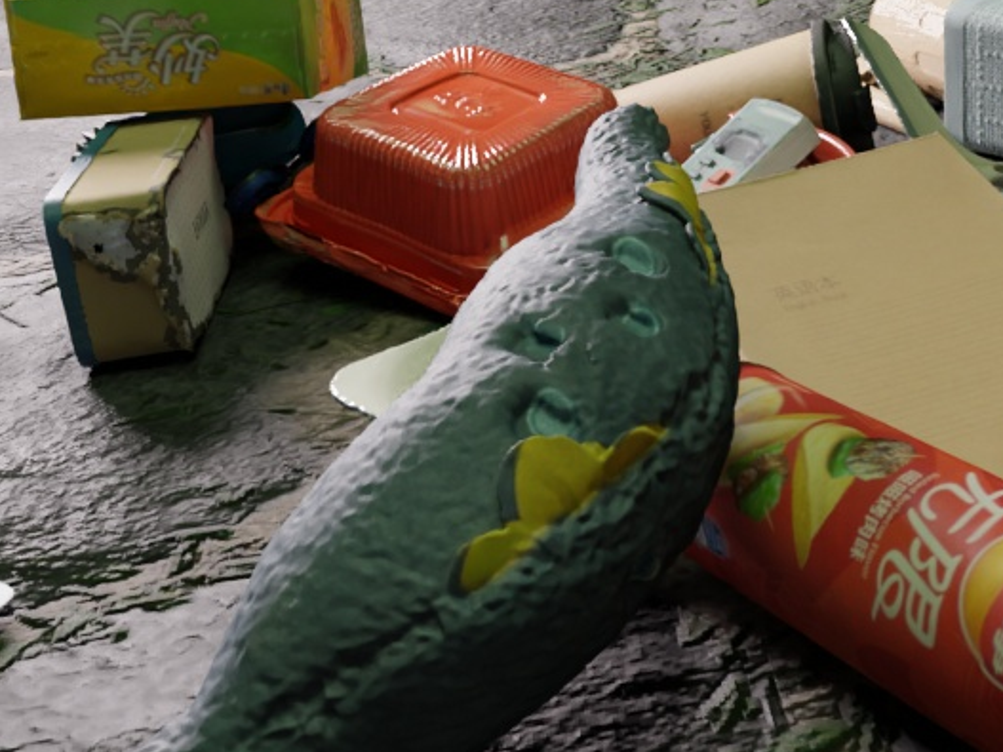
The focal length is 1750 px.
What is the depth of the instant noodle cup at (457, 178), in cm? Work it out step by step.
Opposite edges: (323, 112), (563, 215)
True size parallel to the image plane ~ 13.3 cm
Size in the image = sqrt((563 - 323)**2 + (215 - 112)**2) = 261 px
Depth = focal length * true size / size in the image = 1750 * 13.3 / 261 = 89.2 cm
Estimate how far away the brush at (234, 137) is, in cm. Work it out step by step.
Opposite edges: (153, 115), (295, 104)
True size parallel to the image plane ~ 8.7 cm
Size in the image = sqrt((295 - 153)**2 + (115 - 104)**2) = 142 px
Depth = focal length * true size / size in the image = 1750 * 8.7 / 142 = 107.2 cm
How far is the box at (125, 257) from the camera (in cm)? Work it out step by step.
Opposite edges: (140, 116), (140, 359)
True size parallel to the image plane ~ 12.1 cm
Size in the image = 359 - 116 = 243 px
Depth = focal length * true size / size in the image = 1750 * 12.1 / 243 = 87.1 cm
